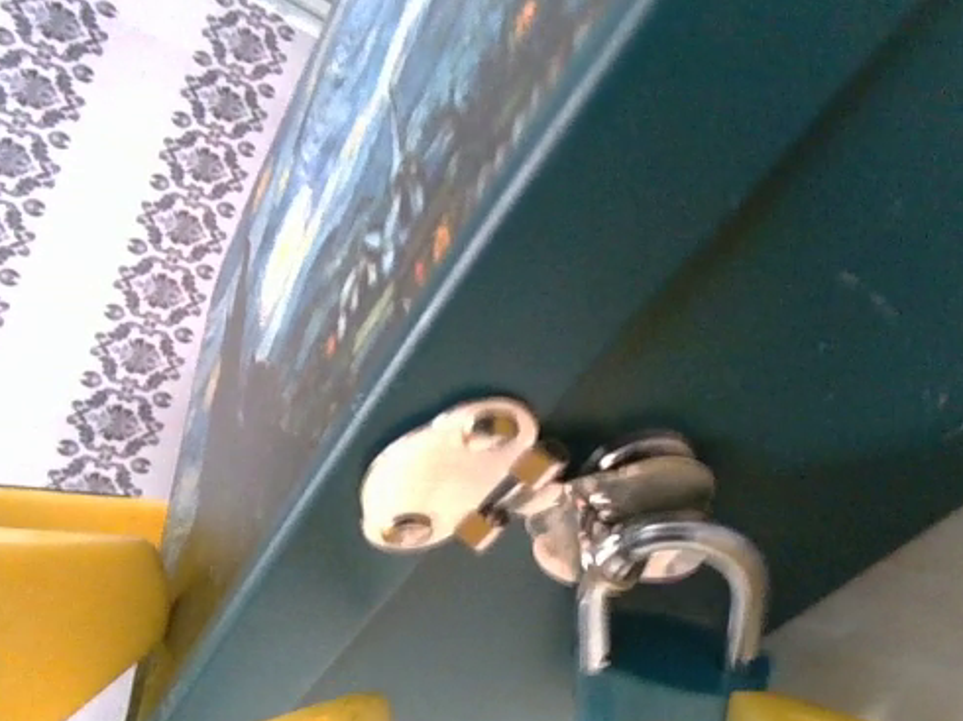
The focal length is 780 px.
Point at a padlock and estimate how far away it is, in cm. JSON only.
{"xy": [659, 678], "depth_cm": 9.1}
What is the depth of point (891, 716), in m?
0.10
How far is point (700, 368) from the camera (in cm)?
7.1
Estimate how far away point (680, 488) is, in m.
0.08
